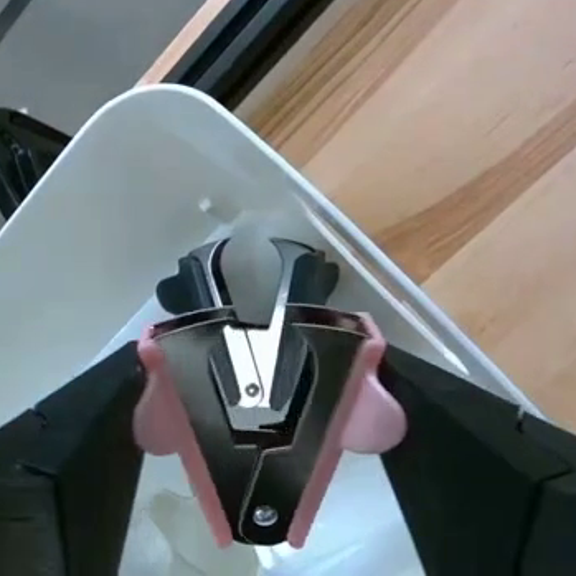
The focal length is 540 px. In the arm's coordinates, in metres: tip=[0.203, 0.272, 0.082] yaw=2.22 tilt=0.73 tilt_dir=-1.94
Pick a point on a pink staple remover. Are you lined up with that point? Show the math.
Pink staple remover: at (254, 387)
Where the gripper would land if it went straight down: (259, 376)
Offset right in the picture: about 0.005 m
Offset up in the picture: about -0.004 m
Picture right, in the arm's axes = (cos(yaw), sin(yaw)) = (cos(2.22), sin(2.22)) = (-0.605, 0.797)
Picture up, in the arm's axes = (-sin(yaw), cos(yaw)) = (-0.797, -0.605)
Move = offset right * picture right + offset up * picture up = 0.005 * (-0.605, 0.797) + (-0.004) * (-0.797, -0.605) = (0.000, 0.006) m
Target = tip + move = (0.203, 0.272) + (0.000, 0.006) = (0.203, 0.278) m
Length of the move = sqrt(0.000^2 + 0.006^2) = 0.006 m
Lined up (within 0.02 m)? 0.006 < 0.02, so yes
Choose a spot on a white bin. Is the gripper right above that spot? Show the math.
White bin: at (91, 230)
Where the gripper would land if it went straight down: (259, 376)
Offset right in the picture: about -0.054 m
Offset up in the picture: about 0.043 m
Picture right, in the arm's axes = (cos(yaw), sin(yaw)) = (cos(2.22), sin(2.22)) = (-0.605, 0.797)
Picture up, in the arm's axes = (-sin(yaw), cos(yaw)) = (-0.797, -0.605)
Move = offset right * picture right + offset up * picture up = -0.054 * (-0.605, 0.797) + 0.043 * (-0.797, -0.605) = (-0.002, -0.069) m
Target = tip + move = (0.203, 0.272) + (-0.002, -0.069) = (0.201, 0.203) m
Length of the move = sqrt((-0.002)^2 + (-0.069)^2) = 0.069 m
Lined up (within 0.02 m)? 0.069 >= 0.02, so no
